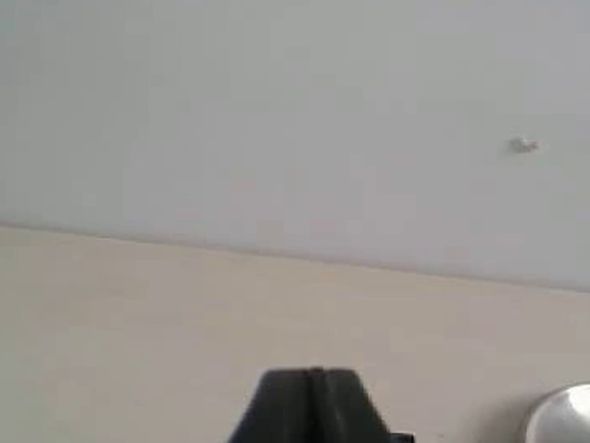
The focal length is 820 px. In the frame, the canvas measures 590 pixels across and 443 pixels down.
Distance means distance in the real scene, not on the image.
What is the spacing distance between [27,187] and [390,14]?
0.336m

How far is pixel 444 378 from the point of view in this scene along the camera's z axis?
1.824ft

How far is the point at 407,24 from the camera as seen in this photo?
0.615 m

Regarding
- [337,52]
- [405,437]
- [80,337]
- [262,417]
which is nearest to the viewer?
[262,417]

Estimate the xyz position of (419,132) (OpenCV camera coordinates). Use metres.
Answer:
(0.099, -0.071, 0.653)

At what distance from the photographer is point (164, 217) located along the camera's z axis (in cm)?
70.4

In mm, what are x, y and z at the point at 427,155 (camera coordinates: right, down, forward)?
(107, -53, 661)

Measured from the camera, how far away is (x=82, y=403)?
1.631 feet

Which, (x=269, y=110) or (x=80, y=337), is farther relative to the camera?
(x=269, y=110)

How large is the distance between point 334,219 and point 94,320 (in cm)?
21.7

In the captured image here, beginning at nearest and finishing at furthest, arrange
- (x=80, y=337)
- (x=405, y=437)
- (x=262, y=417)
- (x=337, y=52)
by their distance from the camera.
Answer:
(x=262, y=417) → (x=405, y=437) → (x=80, y=337) → (x=337, y=52)

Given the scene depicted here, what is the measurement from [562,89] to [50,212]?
0.434 meters

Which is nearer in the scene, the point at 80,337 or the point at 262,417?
the point at 262,417

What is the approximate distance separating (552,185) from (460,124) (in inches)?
3.66

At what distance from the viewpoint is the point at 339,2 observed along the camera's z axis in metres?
0.613

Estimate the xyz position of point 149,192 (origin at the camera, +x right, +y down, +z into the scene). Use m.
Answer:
(-0.123, -0.025, 0.694)

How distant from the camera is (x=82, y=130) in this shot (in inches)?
26.56

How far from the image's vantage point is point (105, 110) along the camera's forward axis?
2.183 ft

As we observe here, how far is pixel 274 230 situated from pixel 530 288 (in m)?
0.225

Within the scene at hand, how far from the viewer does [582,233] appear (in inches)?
26.77

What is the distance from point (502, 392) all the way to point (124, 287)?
11.53 inches

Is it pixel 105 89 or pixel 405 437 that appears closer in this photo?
pixel 405 437

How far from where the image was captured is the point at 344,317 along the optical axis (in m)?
0.625
